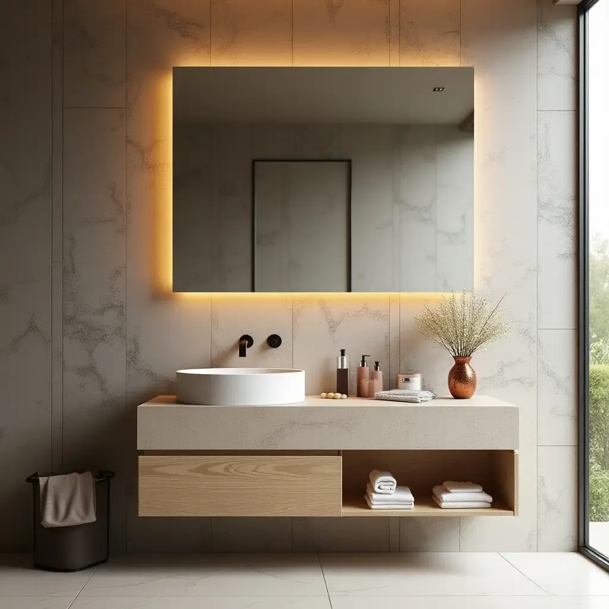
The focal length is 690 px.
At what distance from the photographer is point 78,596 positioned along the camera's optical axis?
2.62 meters

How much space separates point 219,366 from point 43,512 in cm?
97

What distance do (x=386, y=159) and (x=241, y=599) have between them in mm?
1995

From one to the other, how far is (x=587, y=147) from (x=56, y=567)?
3.01 m

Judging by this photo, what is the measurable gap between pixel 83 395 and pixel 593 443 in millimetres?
2347

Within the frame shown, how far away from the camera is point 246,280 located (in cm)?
319

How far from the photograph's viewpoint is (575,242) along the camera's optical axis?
3225 millimetres

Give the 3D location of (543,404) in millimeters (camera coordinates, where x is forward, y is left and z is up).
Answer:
(3221, -1123, -470)

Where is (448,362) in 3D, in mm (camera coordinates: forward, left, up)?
(3213, -675, -271)

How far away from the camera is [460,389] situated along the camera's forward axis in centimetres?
295

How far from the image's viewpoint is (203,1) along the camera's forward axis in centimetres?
322

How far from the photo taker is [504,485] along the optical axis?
9.71 ft

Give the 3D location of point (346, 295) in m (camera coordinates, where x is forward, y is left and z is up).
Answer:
(3.23, -0.20, 0.04)

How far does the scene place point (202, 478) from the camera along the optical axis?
9.09 ft

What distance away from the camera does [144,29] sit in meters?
3.22

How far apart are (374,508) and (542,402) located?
99 cm

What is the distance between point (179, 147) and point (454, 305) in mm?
1471

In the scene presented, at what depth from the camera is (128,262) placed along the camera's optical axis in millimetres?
3209
